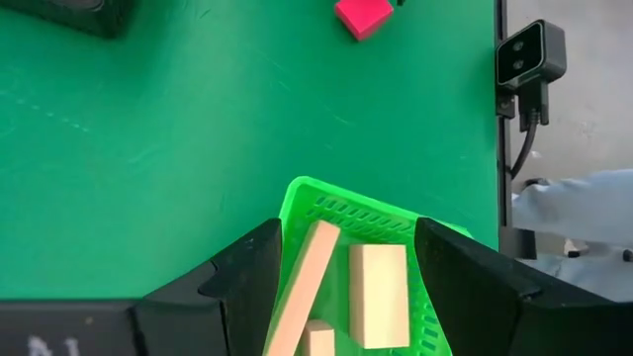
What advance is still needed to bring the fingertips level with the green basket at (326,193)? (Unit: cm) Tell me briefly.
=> Roughly 5.8 centimetres.
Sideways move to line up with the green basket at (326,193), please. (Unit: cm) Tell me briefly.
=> Approximately 0.6 centimetres to the left.
